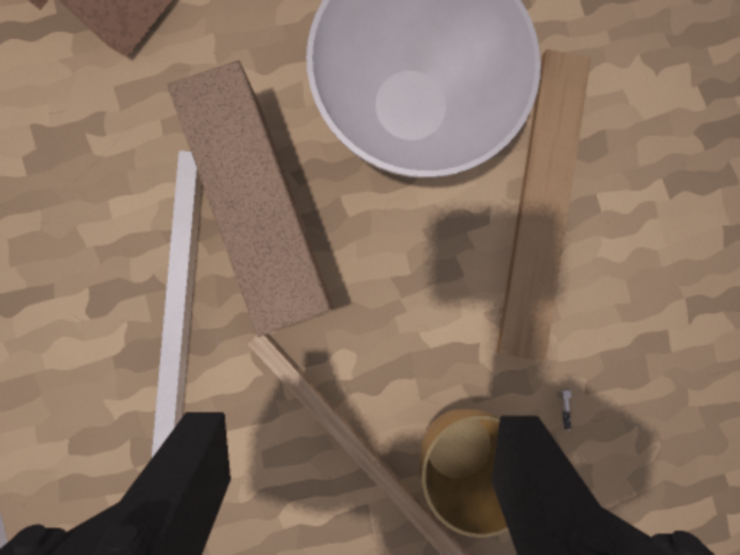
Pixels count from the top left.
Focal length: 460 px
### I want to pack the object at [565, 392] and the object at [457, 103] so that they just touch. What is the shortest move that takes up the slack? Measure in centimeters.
12

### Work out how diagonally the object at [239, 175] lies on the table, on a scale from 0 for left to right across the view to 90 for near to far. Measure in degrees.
70

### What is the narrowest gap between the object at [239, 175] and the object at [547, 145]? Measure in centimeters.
8

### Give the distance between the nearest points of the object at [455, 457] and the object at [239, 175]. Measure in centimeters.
7

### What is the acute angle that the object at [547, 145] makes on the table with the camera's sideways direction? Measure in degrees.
80

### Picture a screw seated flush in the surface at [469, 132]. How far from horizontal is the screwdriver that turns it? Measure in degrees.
39

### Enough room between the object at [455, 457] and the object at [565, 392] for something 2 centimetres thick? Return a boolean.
True

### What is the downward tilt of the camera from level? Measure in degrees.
86

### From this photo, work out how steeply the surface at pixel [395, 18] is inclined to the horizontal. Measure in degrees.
54

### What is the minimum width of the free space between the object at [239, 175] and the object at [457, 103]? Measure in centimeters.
2

